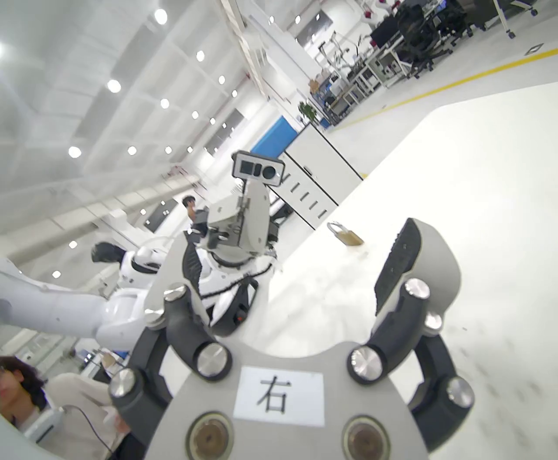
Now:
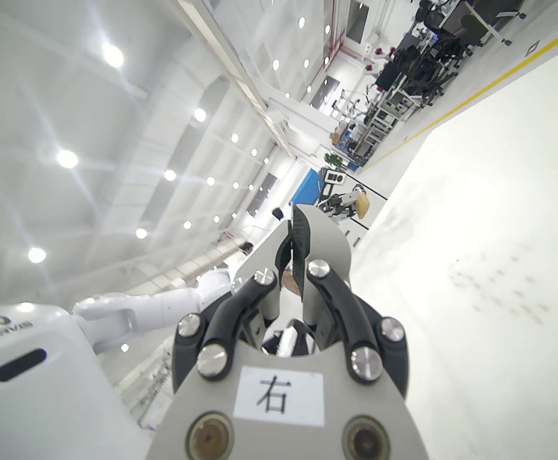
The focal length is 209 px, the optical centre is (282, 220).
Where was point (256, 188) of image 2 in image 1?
[218, 123]
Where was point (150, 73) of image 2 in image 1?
out of view
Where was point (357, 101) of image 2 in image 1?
[346, 50]
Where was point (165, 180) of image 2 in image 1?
[108, 90]
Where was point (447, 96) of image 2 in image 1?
[436, 73]
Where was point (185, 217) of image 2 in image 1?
[130, 140]
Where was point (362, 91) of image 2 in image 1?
[354, 40]
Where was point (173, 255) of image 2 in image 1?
[113, 184]
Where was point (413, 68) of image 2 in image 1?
[412, 31]
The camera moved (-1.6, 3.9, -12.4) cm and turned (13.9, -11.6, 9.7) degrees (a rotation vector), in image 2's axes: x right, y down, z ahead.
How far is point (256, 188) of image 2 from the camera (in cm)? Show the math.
Same point in image 1: (218, 123)
Lens distortion: small
With the camera's turn undone = (218, 123) rotated by (-13.9, 11.6, -9.7) degrees = (255, 189)
Parallax in x = 255 - 256 = -1 px, too small to triangulate
Depth ≈ 649.2 cm
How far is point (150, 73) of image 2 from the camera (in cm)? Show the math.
Same point in image 1: out of view, so can't triangulate
Depth ≈ 257.5 cm
